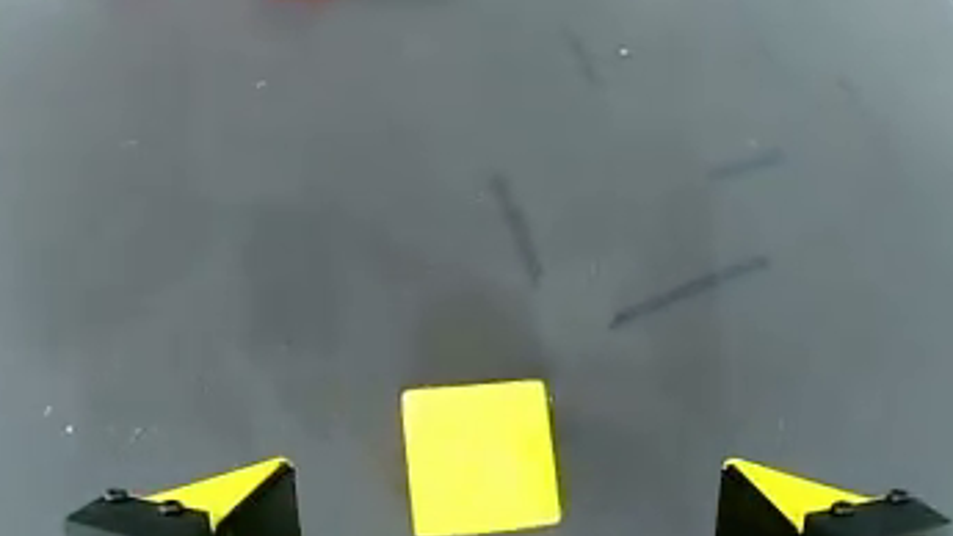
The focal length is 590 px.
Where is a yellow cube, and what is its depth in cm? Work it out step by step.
Location: (484, 476)
Opposite edges: (407, 466), (552, 453)
Apparent size = √((552 - 407)² + (466 - 453)²) = 146 px
Real size ≈ 2.9 cm
Distance = focal length × real size / apparent size = 590 × 2.9 / 146 = 11.7 cm
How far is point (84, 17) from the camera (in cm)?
17.5
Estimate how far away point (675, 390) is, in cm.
15.3
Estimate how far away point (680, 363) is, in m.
0.16
